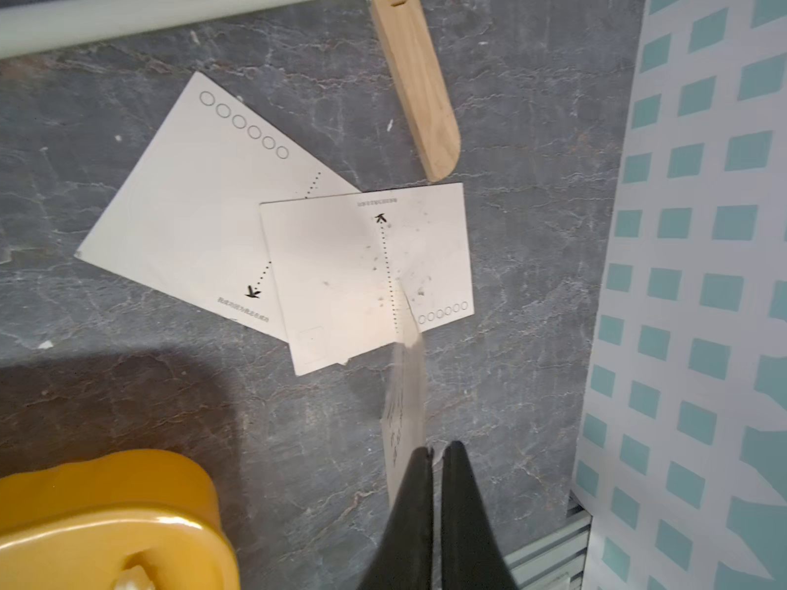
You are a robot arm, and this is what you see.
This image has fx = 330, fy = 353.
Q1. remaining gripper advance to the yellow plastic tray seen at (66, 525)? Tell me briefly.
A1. Close to 6 mm.

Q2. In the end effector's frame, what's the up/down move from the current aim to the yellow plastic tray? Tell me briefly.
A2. 36 mm down in the tool frame.

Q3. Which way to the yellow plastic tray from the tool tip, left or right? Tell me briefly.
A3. The answer is left.

